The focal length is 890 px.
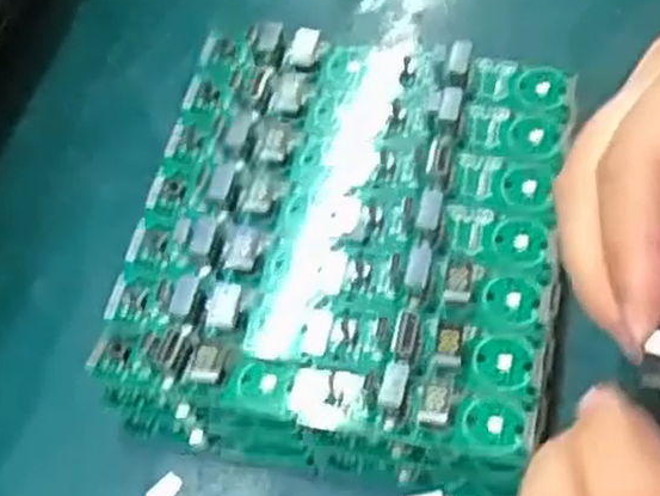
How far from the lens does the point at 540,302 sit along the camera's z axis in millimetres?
277

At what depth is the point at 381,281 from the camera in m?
0.283

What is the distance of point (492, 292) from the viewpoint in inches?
11.02

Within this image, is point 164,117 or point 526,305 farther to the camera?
point 164,117

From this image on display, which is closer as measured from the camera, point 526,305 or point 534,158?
point 526,305

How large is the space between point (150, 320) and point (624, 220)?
0.490 ft

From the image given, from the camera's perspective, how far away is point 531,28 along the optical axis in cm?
38.4

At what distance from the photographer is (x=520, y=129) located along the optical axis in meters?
0.312

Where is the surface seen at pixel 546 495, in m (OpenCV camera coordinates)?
(0.046, 0.052, 0.185)

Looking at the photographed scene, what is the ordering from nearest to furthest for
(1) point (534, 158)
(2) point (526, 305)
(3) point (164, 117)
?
(2) point (526, 305) → (1) point (534, 158) → (3) point (164, 117)

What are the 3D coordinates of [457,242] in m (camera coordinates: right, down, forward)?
(0.042, -0.002, 0.290)

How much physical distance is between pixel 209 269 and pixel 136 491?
0.075m

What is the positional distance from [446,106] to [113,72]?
0.152m

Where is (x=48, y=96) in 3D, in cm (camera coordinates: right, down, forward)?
(-11.6, -6.2, 37.7)

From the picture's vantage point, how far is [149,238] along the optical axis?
300 millimetres

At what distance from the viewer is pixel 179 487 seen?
0.931ft

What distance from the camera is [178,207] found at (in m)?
0.304

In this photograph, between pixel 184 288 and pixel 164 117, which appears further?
pixel 164 117

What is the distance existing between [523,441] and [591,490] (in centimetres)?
8.1

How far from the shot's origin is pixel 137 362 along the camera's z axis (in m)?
0.276

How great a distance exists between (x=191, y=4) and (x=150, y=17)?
18 millimetres

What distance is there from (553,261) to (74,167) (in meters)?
0.188

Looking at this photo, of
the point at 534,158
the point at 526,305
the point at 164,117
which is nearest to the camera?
the point at 526,305
